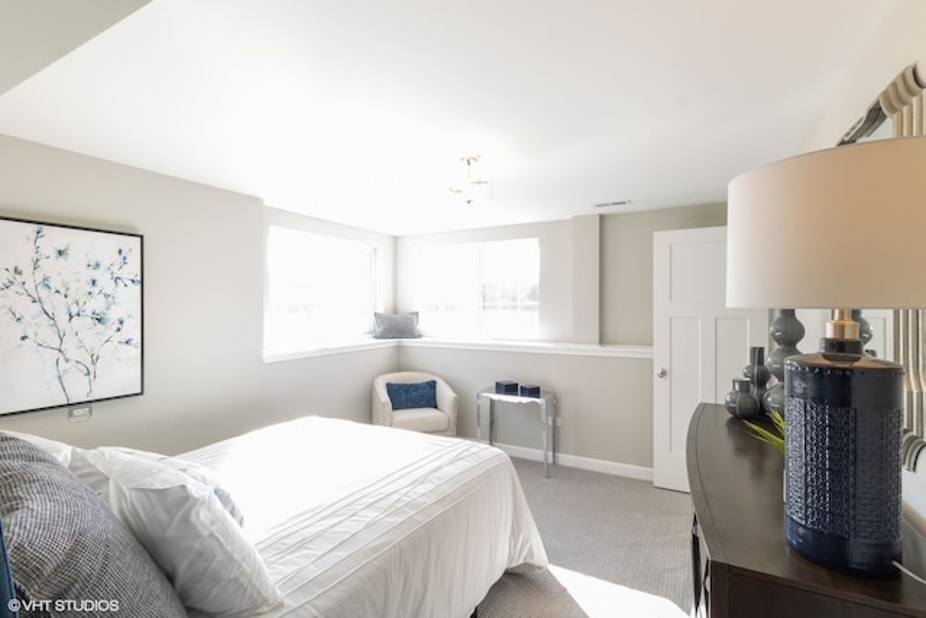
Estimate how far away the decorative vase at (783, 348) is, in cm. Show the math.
Opposite edges: (790, 308), (778, 413)
Real span ≈ 37.9 cm
Apparent span = √((790 − 778)² + (413 − 308)²) = 106 px
Focal length ≈ 420 px
Depth = focal length × real span ÷ apparent span = 420 × 37.9 ÷ 106 = 150.2 cm
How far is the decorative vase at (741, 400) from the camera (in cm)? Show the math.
Opposite edges: (742, 377), (742, 419)
Real span ≈ 16.3 cm
Apparent span = 419 − 377 = 42 px
Depth = focal length × real span ÷ apparent span = 420 × 16.3 ÷ 42 = 163.0 cm
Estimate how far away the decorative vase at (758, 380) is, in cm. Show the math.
Opposite edges: (749, 348), (764, 412)
Real span ≈ 27.2 cm
Apparent span = √((764 − 749)² + (412 − 348)²) = 66 px
Depth = focal length × real span ÷ apparent span = 420 × 27.2 ÷ 66 = 173.1 cm
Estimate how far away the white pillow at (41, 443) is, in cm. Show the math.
Opposite edges: (0, 430), (68, 467)
Real span ≈ 22.5 cm
Apparent span = √((68 − 0)² + (467 − 430)²) = 77 px
Depth = focal length × real span ÷ apparent span = 420 × 22.5 ÷ 77 = 122.7 cm
